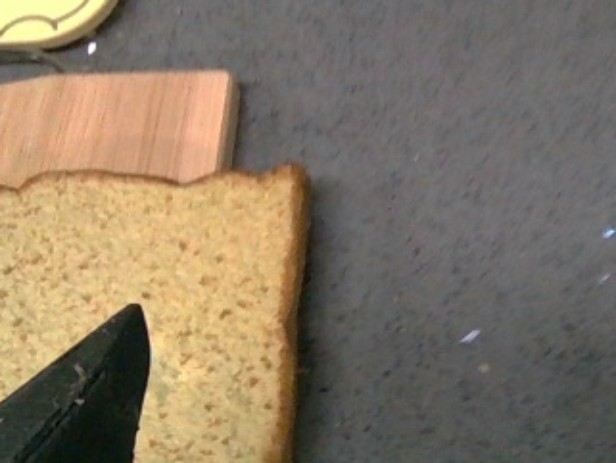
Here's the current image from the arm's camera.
Seen from the camera, pixel <413, 337> lies at a depth of 0.267 m.
From the camera's viewpoint, the farther of pixel <164, 450> and pixel <377, 127> is pixel <377, 127>.
The Euclidean distance from pixel <321, 433> to pixel <413, 337> measures 0.044 m.
In camera coordinates, pixel <503, 427> has a depth of 0.251 m.
Taking depth into account, pixel <77, 145> and pixel <164, 450> are 0.131 m apart.
